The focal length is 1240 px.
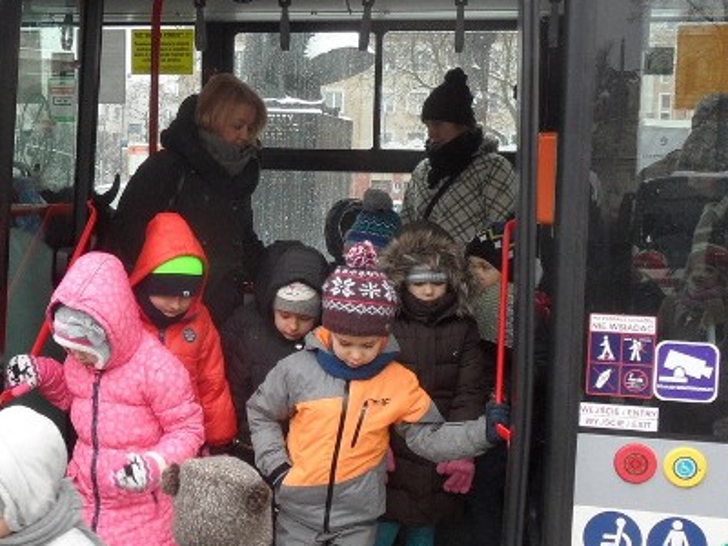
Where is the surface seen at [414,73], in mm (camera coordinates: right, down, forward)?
(214, -871, 5491)

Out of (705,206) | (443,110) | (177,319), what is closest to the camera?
(705,206)

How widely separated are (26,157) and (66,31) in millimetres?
510

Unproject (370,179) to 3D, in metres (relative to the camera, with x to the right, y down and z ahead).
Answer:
(0.02, -0.41, 5.54)

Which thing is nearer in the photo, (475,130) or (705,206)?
(705,206)

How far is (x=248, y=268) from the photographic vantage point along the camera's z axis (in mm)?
4956

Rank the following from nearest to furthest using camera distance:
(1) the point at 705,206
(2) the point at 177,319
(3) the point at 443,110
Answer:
(1) the point at 705,206 < (2) the point at 177,319 < (3) the point at 443,110

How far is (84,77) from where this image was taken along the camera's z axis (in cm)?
428

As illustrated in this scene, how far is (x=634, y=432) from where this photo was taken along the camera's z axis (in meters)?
3.03

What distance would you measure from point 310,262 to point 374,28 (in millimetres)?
2010

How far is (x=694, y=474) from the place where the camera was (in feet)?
9.85

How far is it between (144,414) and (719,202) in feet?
5.17

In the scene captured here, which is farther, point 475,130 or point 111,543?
point 475,130

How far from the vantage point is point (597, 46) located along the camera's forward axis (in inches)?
119

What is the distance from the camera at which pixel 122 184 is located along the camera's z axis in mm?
5450

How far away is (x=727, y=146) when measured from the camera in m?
2.98

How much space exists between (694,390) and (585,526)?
41cm

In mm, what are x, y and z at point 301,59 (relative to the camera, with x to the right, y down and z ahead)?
(-287, -970, 5644)

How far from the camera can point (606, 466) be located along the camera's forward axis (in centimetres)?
304

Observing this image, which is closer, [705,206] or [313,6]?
[705,206]

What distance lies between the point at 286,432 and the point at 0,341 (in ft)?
2.86

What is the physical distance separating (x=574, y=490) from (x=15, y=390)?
1.47 metres

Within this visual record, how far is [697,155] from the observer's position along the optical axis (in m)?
2.99
